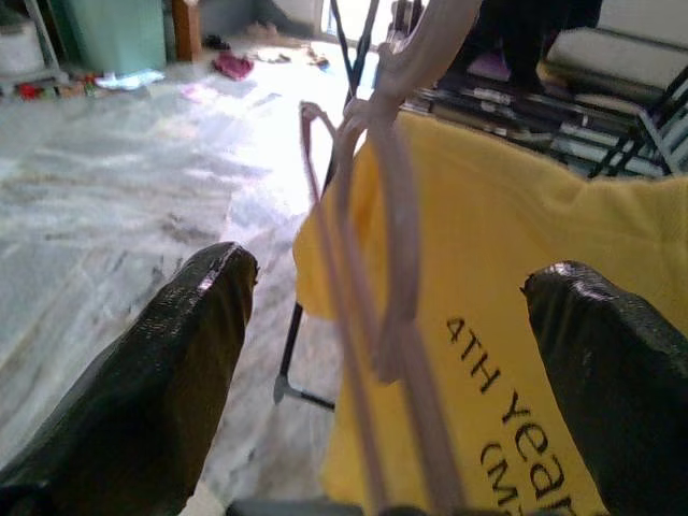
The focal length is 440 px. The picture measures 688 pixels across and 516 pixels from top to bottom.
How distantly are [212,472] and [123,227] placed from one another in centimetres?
72.3

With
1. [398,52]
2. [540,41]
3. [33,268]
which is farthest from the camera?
[33,268]

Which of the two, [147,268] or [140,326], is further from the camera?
[147,268]

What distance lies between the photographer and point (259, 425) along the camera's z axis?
865 millimetres

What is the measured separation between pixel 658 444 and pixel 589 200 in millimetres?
118

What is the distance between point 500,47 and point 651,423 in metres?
1.000

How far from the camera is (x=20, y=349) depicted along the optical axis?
90.8 cm

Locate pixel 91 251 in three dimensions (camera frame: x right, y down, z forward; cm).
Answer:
(-64.3, -1.3, 113.0)

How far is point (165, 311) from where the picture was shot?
0.072m

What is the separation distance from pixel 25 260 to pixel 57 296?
0.156m

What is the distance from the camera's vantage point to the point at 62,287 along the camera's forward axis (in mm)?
1032

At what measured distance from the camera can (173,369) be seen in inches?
2.45

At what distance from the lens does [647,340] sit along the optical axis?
6.9cm

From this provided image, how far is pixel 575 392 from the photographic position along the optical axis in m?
0.083

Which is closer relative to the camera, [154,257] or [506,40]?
[506,40]

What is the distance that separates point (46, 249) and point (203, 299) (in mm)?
1260

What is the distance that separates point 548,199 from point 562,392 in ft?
0.336

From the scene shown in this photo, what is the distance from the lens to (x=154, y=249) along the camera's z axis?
116.2cm

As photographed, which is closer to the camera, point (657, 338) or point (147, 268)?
point (657, 338)

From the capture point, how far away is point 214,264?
0.284 feet

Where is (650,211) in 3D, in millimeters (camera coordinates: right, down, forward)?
(110, -16, 158)

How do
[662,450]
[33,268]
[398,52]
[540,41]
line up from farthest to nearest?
[33,268], [540,41], [398,52], [662,450]

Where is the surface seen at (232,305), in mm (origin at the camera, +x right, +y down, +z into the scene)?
(-22, 10, 88)
